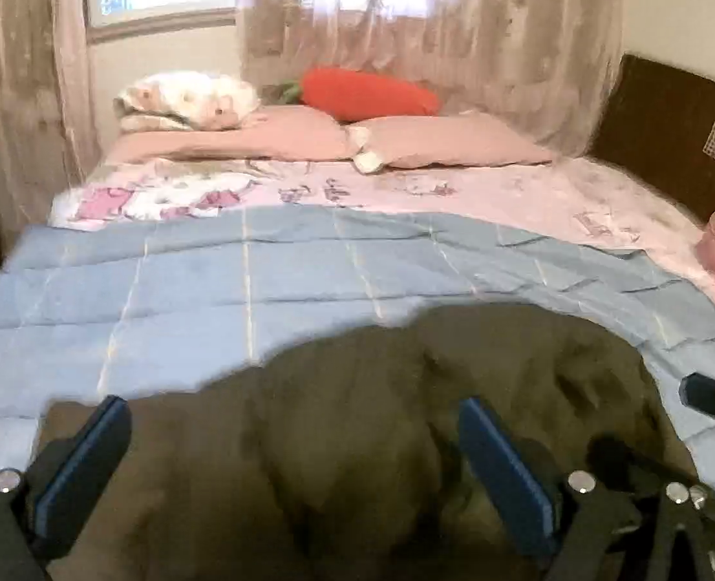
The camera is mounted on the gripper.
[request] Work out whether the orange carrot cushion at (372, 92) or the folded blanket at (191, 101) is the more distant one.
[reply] Farther: the orange carrot cushion
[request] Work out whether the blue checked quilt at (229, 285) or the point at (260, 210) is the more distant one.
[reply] Farther: the point at (260, 210)
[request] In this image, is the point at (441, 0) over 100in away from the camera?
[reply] No.
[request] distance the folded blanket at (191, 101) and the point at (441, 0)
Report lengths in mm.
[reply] Best guess: 959mm.
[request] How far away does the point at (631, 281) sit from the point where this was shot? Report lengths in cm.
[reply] The depth is 63.1cm.
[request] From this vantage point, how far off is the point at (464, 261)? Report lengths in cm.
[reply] The point at (464, 261) sits about 62.8cm away.
